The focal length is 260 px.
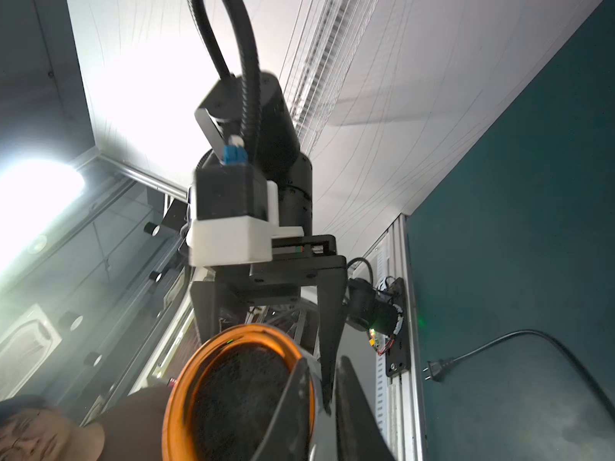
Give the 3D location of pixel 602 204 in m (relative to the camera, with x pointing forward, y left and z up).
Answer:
(0.279, -0.336, 0.028)

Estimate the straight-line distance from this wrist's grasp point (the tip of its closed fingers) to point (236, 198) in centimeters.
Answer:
7.4

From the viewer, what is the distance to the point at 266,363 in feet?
0.43

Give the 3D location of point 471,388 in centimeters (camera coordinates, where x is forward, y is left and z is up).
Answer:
(35.0, -22.5, -20.2)

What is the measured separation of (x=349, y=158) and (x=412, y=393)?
0.51 meters

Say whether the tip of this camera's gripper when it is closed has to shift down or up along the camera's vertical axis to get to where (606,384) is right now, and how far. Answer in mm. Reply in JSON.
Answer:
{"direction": "down", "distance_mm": 84}

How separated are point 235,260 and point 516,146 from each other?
1.723 ft

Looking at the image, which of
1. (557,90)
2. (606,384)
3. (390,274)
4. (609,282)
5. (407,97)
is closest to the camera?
(606,384)

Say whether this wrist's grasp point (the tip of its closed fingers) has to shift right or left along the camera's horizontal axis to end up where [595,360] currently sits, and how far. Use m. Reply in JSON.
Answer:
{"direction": "right", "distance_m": 0.274}

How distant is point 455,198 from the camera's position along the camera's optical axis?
53.5 centimetres

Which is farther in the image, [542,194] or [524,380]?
[542,194]

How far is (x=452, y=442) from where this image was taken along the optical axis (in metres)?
0.35

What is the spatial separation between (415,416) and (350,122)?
567mm

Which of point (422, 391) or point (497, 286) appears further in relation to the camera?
point (422, 391)

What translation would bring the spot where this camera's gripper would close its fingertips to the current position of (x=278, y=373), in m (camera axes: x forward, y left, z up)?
(0.033, 0.019, -0.017)

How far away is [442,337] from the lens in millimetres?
430

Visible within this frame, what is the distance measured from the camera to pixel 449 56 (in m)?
0.49

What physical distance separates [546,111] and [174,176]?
2.959 feet

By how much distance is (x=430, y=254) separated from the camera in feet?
1.78

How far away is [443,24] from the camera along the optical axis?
1.525ft

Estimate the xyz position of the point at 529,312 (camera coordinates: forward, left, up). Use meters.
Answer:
(0.313, -0.278, -0.095)

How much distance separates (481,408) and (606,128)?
1.195 ft

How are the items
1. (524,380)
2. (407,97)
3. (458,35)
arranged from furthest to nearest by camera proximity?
(407,97) → (458,35) → (524,380)

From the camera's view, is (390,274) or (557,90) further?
(390,274)

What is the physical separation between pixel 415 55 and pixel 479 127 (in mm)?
205

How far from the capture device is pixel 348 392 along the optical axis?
0.238ft

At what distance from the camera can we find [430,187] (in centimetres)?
66.8
